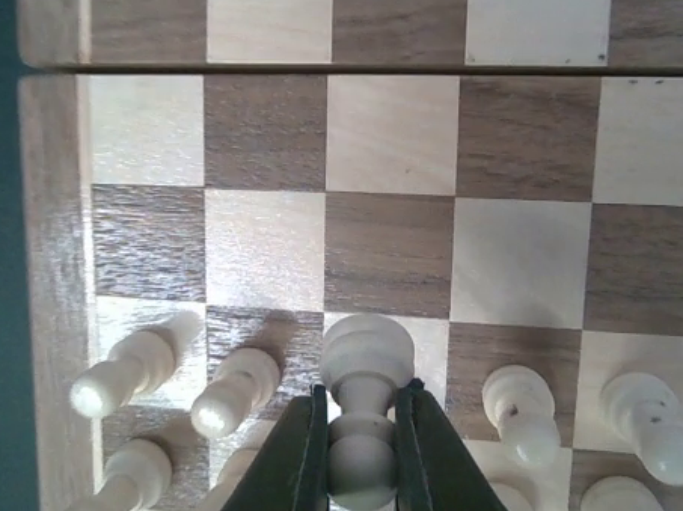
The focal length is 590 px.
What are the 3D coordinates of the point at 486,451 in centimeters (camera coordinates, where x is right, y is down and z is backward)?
(3.5, 4.8, -14.8)

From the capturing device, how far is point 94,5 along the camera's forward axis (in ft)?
0.47

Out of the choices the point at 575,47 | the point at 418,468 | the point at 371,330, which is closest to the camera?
the point at 418,468

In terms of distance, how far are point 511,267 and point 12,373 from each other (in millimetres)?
159

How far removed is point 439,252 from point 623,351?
4.8 centimetres

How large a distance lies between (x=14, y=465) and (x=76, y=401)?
0.299 feet

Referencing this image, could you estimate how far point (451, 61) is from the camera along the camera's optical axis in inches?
5.17

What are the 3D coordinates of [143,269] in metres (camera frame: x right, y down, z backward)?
(-0.051, 0.003, -0.153)

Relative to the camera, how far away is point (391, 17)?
132 millimetres

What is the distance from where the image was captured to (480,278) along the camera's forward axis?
0.458 ft

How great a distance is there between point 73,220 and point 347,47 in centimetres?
8.4

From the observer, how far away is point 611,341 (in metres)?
0.14

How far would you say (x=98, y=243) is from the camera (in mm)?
153

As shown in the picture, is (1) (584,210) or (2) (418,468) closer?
(2) (418,468)

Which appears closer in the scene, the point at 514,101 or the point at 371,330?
the point at 371,330

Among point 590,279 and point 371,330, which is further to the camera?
point 590,279

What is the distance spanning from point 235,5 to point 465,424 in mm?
115

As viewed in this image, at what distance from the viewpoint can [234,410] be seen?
0.13 m

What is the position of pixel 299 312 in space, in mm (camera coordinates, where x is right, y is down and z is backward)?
(-11, 14, -148)

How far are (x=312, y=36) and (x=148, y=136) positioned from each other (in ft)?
0.16

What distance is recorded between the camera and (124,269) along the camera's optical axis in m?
0.15

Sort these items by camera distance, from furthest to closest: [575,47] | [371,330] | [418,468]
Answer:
[575,47], [371,330], [418,468]

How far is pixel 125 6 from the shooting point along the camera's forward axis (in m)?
0.14
